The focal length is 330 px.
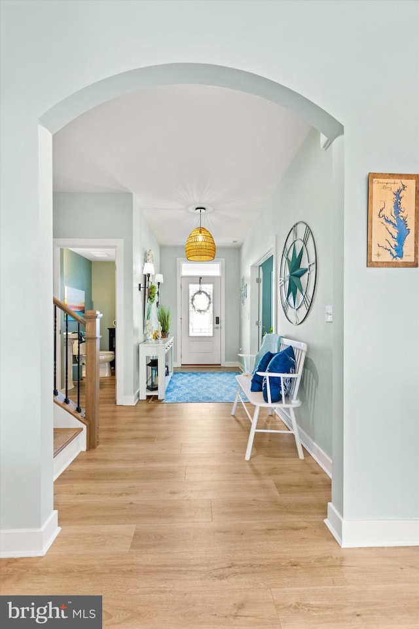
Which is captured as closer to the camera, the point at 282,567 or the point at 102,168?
the point at 282,567

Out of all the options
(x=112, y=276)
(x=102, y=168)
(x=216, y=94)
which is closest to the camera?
(x=216, y=94)

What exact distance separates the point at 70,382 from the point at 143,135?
3.64 m

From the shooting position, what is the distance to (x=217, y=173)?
3.61m

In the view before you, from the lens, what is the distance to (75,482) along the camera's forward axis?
88.3 inches

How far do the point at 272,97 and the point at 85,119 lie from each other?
1608mm

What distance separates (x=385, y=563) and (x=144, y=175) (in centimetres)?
373

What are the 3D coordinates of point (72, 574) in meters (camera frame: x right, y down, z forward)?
(-0.59, 1.11, 1.41)

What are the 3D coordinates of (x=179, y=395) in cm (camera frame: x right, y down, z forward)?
(-42, 114, 467)

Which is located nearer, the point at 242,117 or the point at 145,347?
the point at 242,117

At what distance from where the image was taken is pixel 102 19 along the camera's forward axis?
1.55 metres

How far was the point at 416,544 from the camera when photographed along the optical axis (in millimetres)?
1616

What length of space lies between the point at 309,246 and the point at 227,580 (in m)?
2.31

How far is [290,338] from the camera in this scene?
10.9ft

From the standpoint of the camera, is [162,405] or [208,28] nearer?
[208,28]

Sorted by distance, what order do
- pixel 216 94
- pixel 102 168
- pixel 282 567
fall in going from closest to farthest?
pixel 282 567, pixel 216 94, pixel 102 168

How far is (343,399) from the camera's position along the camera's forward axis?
1.62 meters

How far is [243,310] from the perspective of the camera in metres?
6.74

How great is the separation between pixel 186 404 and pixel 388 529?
2.86m

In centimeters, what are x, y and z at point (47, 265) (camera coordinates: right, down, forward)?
(-80, -25, 164)

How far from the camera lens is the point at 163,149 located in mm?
3102

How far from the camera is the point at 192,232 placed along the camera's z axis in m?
4.27

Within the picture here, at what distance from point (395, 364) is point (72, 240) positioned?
3.86 metres
